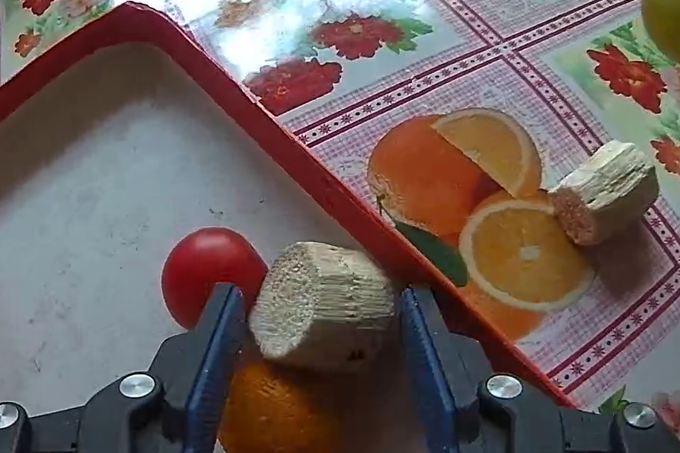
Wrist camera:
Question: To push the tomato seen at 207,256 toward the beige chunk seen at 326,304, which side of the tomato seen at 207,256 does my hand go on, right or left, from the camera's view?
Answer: Left

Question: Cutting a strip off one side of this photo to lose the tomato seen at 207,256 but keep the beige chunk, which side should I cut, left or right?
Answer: Left

